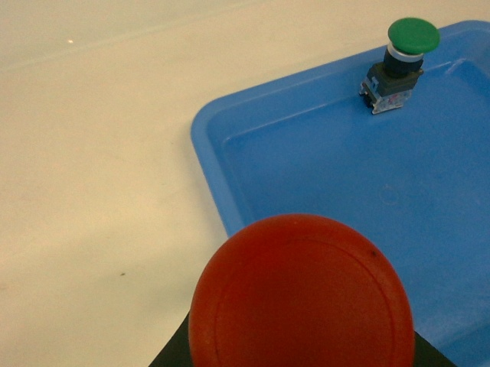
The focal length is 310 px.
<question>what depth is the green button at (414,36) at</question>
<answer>0.227 meters</answer>
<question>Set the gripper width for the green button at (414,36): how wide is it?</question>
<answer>0.037 meters</answer>
